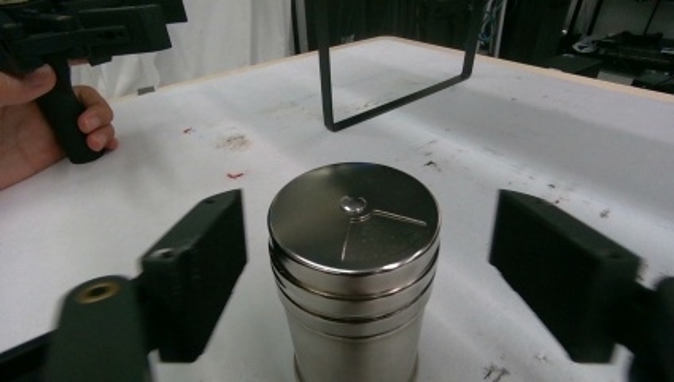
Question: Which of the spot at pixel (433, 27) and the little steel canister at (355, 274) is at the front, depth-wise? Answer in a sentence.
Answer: Depth-wise, of the spot at pixel (433, 27) and the little steel canister at (355, 274), the nearer is the little steel canister at (355, 274).

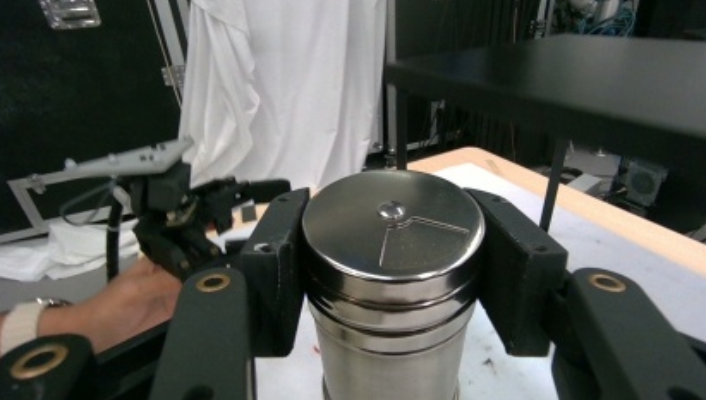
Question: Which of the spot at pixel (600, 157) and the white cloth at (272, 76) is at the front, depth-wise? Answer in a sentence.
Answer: Depth-wise, of the spot at pixel (600, 157) and the white cloth at (272, 76), the nearer is the white cloth at (272, 76).

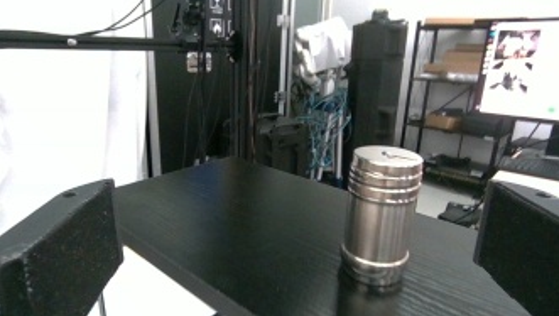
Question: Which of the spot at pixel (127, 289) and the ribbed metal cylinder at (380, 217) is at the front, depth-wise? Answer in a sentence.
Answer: Depth-wise, of the spot at pixel (127, 289) and the ribbed metal cylinder at (380, 217), the nearer is the ribbed metal cylinder at (380, 217).

